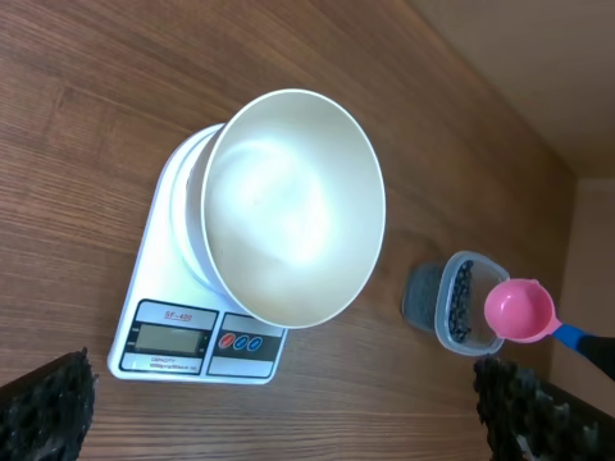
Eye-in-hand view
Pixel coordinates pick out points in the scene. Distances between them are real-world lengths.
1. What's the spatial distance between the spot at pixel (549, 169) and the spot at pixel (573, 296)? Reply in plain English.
A straight line from the spot at pixel (549, 169) to the spot at pixel (573, 296) would be 10 in long.
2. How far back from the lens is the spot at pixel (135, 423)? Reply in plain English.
The spot at pixel (135, 423) is at a depth of 13 in.
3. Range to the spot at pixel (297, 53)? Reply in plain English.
Measured from the camera, the spot at pixel (297, 53) is 16 in away.
